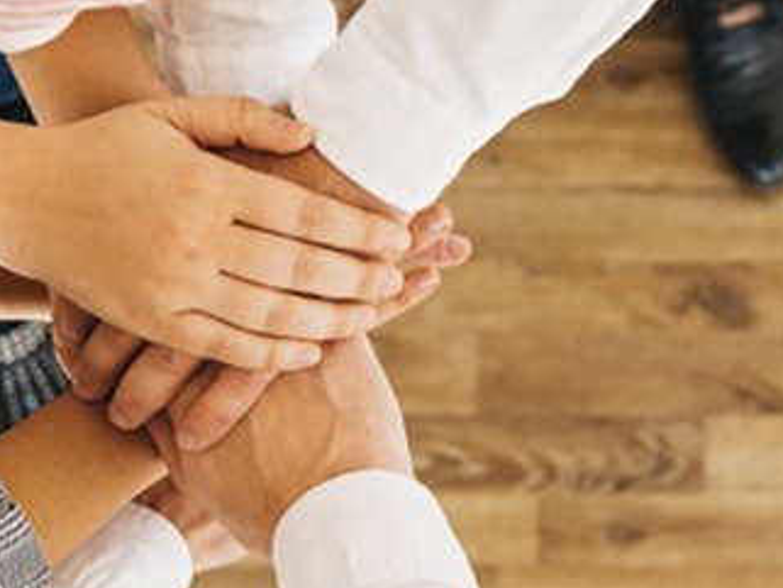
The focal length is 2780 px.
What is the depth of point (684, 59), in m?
2.331
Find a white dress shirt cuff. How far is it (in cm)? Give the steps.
Position in the image: (362, 550)
Edges: (279, 579), (447, 520)
Span in pixels = sqrt((447 - 279)^2 + (579 - 520)^2) = 178 px
Actual span ≈ 10.2 cm
Distance = focal length * actual span / span in pixels = 2780 * 10.2 / 178 = 159.3 cm
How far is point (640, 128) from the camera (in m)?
2.319
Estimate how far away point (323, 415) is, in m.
1.677
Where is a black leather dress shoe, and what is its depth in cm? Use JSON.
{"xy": [750, 74], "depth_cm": 226.3}
